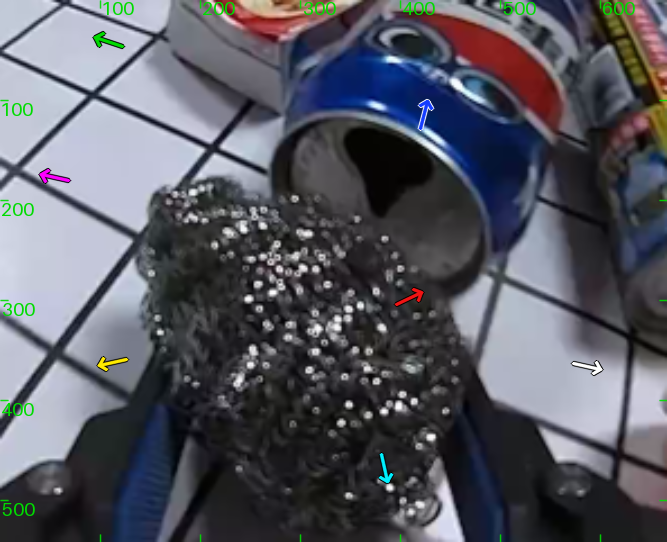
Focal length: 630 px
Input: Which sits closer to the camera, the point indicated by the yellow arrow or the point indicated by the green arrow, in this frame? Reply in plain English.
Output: Pretty sure it's the point indicated by the yellow arrow.
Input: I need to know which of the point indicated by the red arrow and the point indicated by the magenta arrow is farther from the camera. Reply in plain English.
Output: The point indicated by the magenta arrow sits farther back.
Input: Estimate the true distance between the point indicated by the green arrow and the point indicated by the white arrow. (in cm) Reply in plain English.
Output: My estimate is 19.7 centimetres.
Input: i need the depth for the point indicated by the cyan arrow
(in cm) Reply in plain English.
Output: Looks like 9.1 centimetres.
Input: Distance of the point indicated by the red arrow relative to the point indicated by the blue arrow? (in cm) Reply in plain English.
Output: Close to 3.8 centimetres.
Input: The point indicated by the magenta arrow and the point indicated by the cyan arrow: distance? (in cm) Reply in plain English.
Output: About 12.9 centimetres, straight-line.
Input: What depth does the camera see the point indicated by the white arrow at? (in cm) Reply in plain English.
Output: Its depth is about 16.0 centimetres.
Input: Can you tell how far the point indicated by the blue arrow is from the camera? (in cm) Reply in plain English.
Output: Depth: 11.7 centimetres.
